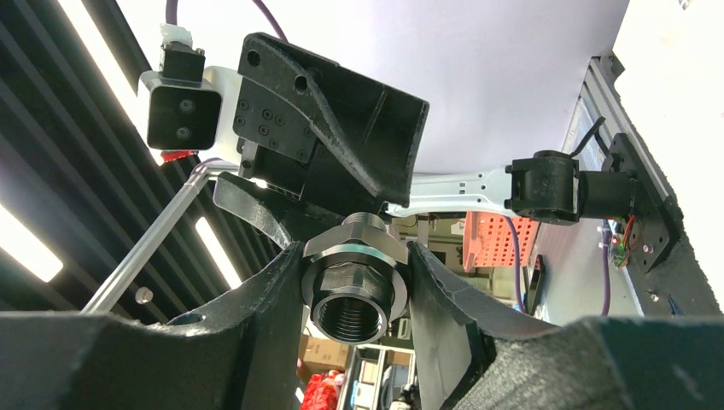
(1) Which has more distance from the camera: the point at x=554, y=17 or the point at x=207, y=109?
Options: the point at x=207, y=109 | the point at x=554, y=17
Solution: the point at x=554, y=17
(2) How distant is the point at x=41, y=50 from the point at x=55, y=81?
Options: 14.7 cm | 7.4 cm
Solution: 14.7 cm
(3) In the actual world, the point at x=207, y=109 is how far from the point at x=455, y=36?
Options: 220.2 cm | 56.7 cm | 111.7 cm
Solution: 56.7 cm
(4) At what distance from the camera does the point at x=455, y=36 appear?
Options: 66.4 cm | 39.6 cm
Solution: 66.4 cm
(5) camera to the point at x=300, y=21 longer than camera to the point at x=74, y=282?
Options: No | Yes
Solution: No
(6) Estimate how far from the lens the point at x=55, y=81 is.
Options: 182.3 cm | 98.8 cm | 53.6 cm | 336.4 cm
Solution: 182.3 cm
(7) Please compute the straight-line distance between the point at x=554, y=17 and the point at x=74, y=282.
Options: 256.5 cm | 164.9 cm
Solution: 256.5 cm
